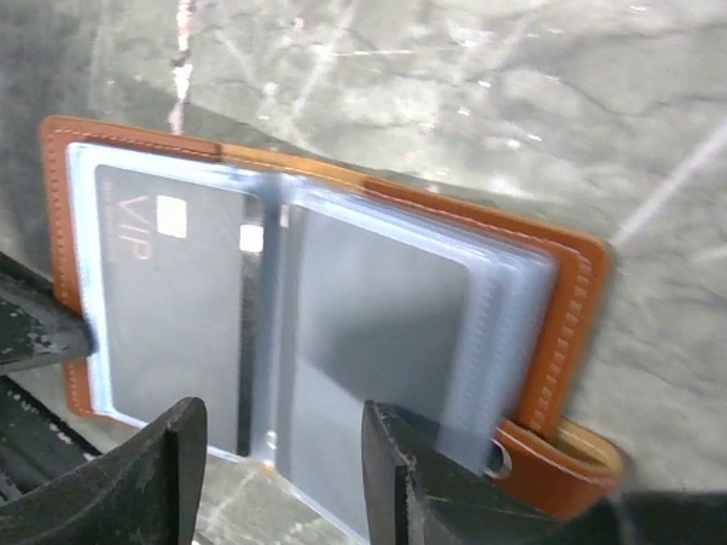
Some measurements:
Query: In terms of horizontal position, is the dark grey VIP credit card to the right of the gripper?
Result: Nope.
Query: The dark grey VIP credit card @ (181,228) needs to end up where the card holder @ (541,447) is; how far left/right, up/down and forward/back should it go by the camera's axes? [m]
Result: right by 0.088, down by 0.055, back by 0.029
